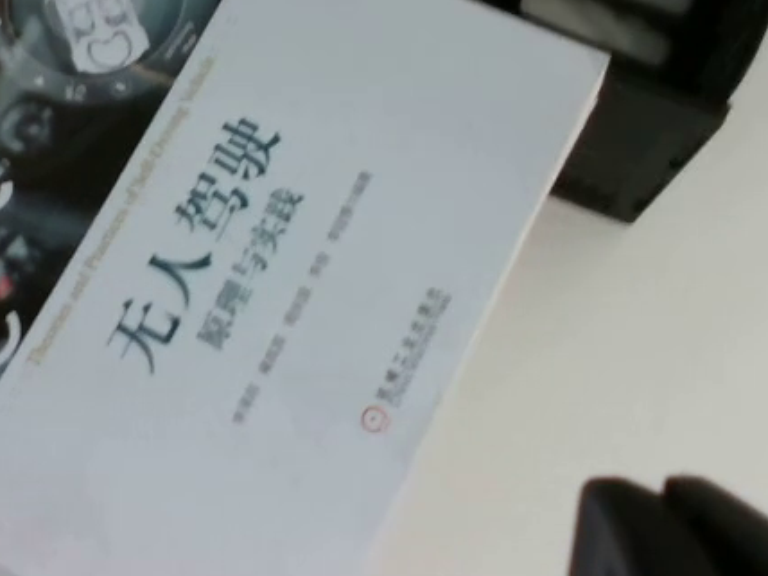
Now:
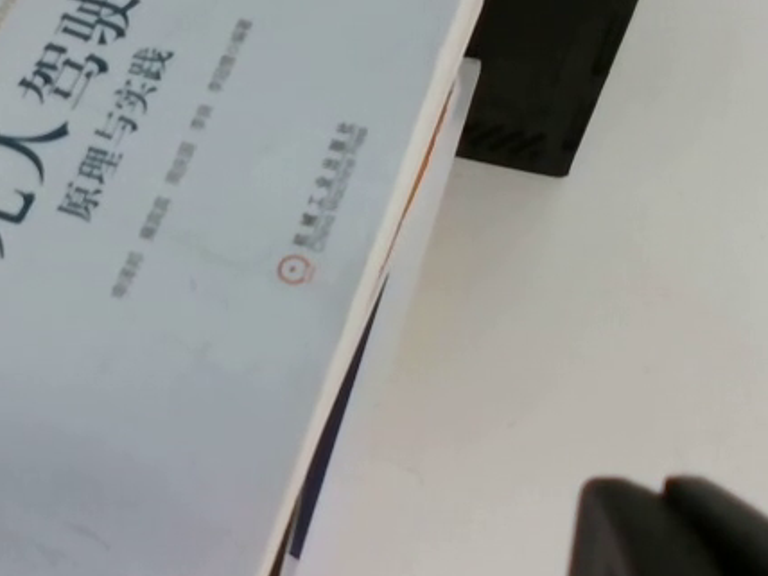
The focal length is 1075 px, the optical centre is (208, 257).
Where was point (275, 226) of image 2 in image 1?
[364, 377]
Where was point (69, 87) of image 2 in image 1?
[215, 218]
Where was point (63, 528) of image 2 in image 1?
out of view
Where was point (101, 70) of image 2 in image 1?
[242, 206]
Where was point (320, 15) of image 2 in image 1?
[429, 179]
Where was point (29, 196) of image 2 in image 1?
[176, 320]
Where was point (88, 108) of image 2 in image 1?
[229, 242]
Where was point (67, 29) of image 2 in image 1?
[218, 160]
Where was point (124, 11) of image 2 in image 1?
[266, 148]
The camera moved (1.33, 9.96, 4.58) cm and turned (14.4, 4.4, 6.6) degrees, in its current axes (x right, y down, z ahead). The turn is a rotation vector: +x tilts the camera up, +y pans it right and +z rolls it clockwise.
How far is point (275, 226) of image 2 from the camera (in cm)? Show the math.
In image 1: (364, 377)
Lens distortion: small
Corrected for the turn = (364, 377) rotated by (-14.4, -4.4, -6.6) degrees = (317, 646)
Parallax in y = 646 - 226 = 420 px
Pixels from centre = 646 - 257 = 389 px
Depth = (focal length * move down - pixels from centre * move ahead) / parallax = (1075 * 9.96 - 389 * 4.58) / 420 = (10707 - 1781.62) / 420 = 8925.38 / 420 = 21.3 cm
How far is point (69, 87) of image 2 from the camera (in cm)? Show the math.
In image 1: (215, 218)
Lens distortion: small
Corrected for the turn = (215, 218) rotated by (-14.4, -4.4, -6.6) degrees = (143, 496)
Parallax in y = 496 - 87 = 409 px
Pixels from centre = 496 - 257 = 239 px
Depth = (focal length * move down - pixels from centre * move ahead) / parallax = (1075 * 9.96 - 239 * 4.58) / 409 = (10707 - 1094.62) / 409 = 9612.38 / 409 = 23.5 cm
